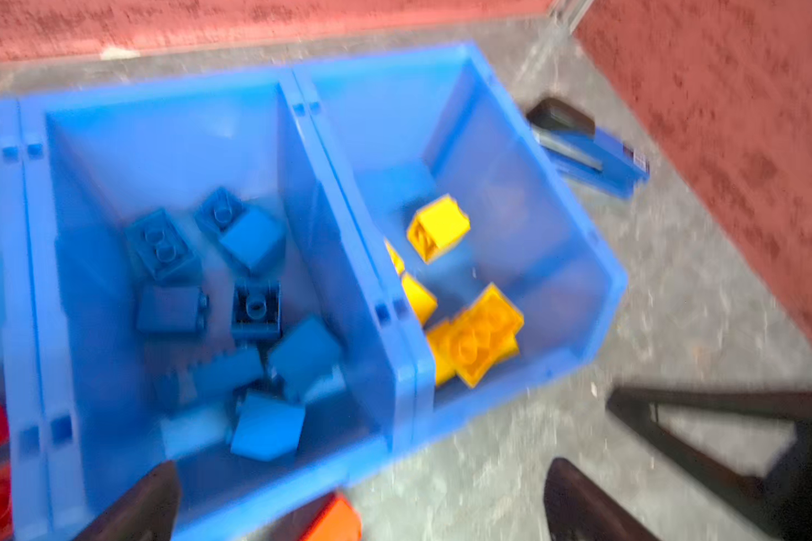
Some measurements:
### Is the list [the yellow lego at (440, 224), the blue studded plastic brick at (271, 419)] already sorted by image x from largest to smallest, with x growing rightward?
yes

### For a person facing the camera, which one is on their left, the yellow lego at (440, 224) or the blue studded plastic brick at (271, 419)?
the yellow lego

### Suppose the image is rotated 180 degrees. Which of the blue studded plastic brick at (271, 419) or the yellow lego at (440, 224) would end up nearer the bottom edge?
the yellow lego

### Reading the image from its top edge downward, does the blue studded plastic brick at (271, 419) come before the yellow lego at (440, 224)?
no

